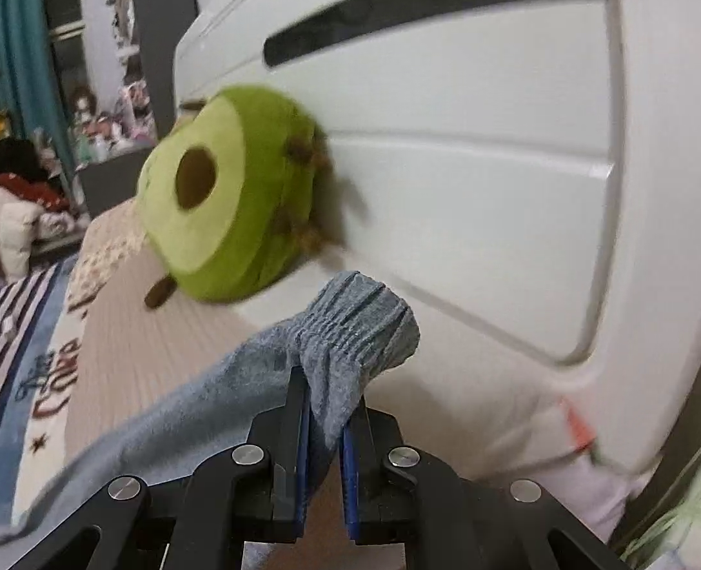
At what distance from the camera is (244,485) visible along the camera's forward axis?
2.85 inches

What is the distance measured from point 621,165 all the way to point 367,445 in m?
0.235

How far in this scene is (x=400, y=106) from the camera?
0.359 metres

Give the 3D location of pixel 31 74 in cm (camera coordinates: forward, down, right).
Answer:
(181.1, -148.5, -221.2)

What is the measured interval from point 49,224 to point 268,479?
210.6cm

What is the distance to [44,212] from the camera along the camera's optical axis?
1541mm

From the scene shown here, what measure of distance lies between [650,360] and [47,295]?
3.983 feet

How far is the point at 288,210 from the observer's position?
1.473ft

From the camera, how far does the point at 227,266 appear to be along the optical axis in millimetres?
460

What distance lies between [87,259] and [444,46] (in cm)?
88.4

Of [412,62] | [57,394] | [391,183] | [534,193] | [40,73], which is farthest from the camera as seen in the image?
[40,73]

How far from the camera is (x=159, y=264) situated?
589mm

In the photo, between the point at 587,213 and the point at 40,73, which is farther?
the point at 40,73

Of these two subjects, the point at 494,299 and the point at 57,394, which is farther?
the point at 57,394

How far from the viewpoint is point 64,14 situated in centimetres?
187.0

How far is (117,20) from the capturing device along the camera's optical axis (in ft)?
5.979

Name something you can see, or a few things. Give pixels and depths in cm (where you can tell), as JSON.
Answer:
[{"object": "elastic cuff", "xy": [361, 341]}, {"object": "avocado plush", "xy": [226, 199], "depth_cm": 45.1}, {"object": "white headboard", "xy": [522, 160], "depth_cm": 26.9}]

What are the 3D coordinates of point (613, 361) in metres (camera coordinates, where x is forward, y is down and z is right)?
(0.236, 0.055, 0.190)
